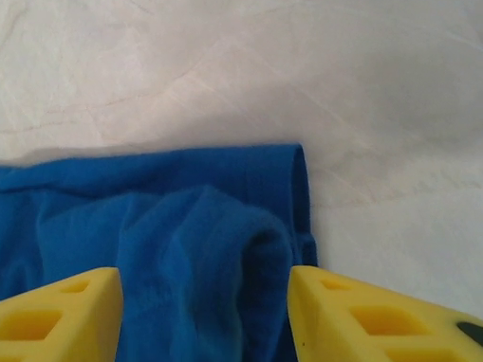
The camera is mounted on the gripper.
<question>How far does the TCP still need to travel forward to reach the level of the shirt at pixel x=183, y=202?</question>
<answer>5.4 cm</answer>
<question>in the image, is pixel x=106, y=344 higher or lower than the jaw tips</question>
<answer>lower</answer>
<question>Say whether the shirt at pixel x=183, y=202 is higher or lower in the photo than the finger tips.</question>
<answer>higher</answer>
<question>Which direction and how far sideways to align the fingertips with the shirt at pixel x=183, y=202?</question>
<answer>0.7 cm to the left</answer>
